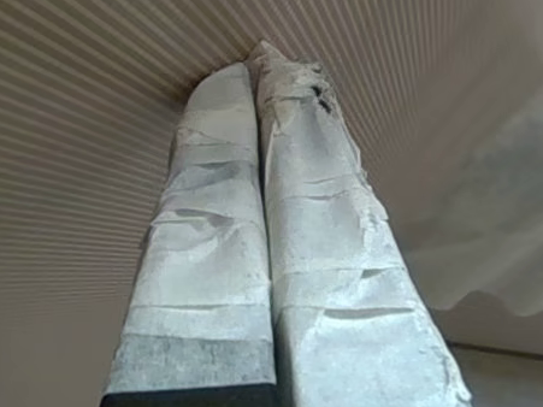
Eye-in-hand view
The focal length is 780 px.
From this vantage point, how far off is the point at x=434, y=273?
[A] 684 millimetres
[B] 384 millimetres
A
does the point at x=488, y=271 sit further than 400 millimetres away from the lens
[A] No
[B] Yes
B
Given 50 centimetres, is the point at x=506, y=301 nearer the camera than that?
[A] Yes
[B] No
B
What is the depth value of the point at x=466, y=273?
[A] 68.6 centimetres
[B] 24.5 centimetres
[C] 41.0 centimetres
A
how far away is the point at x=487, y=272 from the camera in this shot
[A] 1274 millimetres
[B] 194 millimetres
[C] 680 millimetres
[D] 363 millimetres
C
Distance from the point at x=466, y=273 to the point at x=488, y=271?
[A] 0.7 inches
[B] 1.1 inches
A
